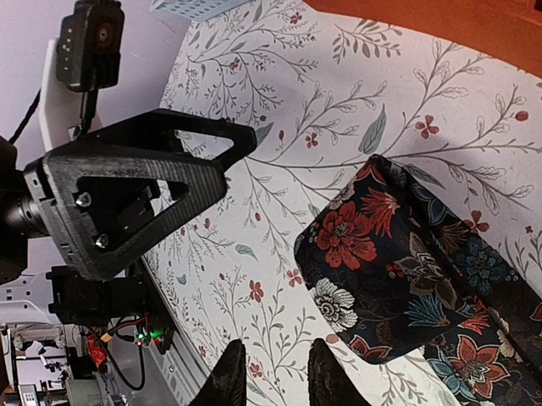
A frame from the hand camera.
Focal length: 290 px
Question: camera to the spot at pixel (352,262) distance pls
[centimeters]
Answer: approximately 11.9 centimeters

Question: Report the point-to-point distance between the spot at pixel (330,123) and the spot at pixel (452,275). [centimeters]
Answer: approximately 13.0 centimeters

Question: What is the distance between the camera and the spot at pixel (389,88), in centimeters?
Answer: approximately 16.7 centimeters

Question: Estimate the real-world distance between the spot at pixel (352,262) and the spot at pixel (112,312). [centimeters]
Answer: approximately 37.6 centimeters

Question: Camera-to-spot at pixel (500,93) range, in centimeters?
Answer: approximately 11.6 centimeters

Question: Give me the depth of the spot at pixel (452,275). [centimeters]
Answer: approximately 12.3 centimeters

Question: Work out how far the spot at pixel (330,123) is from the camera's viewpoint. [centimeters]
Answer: approximately 19.9 centimeters

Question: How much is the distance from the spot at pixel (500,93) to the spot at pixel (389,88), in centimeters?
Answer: approximately 7.1 centimeters

